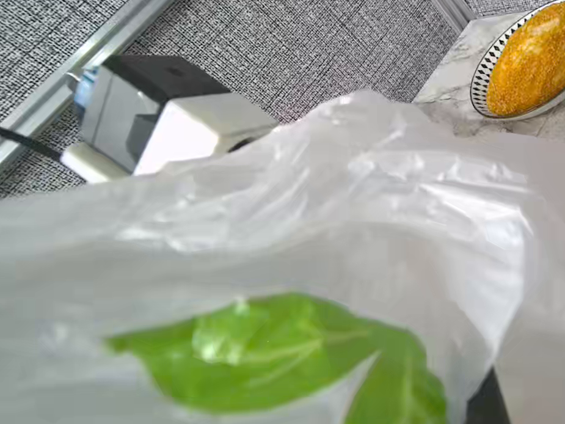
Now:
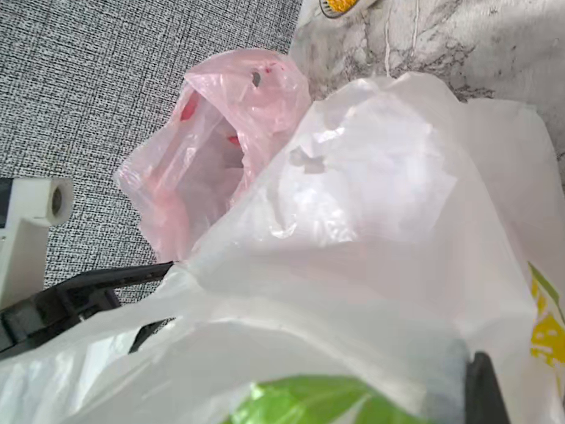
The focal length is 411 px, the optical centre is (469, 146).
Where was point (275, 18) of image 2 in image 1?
[395, 84]
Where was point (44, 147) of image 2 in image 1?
hidden
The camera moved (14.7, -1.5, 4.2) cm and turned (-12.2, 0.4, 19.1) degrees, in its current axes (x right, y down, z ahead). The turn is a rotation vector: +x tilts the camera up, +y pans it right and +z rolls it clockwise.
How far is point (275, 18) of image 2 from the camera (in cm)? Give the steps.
Match in image 1: (395, 84)
Lens distortion: small, but non-square pixels can throw off triangulation
Depth ≈ 77.1 cm
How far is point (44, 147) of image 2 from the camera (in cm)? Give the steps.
Match in image 1: hidden, so can't triangulate
Depth ≈ 59.6 cm
